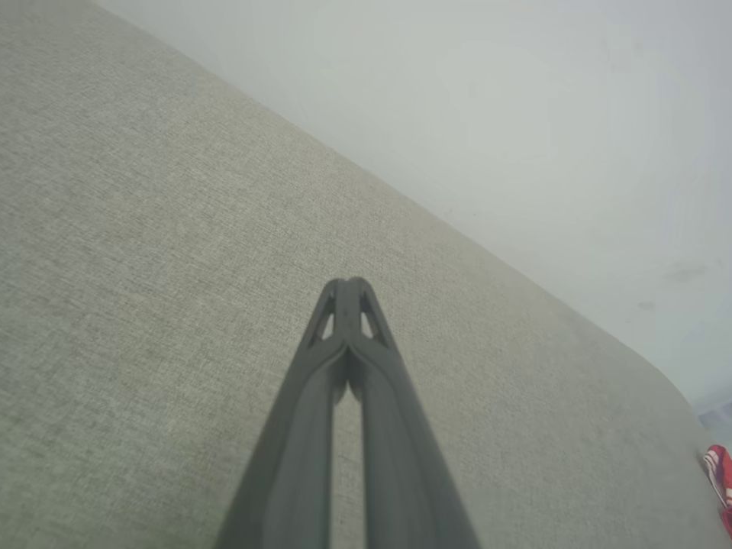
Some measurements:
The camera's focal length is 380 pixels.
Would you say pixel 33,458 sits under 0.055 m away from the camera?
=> nope
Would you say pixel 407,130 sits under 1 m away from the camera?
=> yep
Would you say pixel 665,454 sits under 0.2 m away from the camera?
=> nope
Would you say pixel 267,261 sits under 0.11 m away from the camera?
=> nope
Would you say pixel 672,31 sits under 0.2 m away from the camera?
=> nope
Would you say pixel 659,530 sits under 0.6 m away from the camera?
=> yep
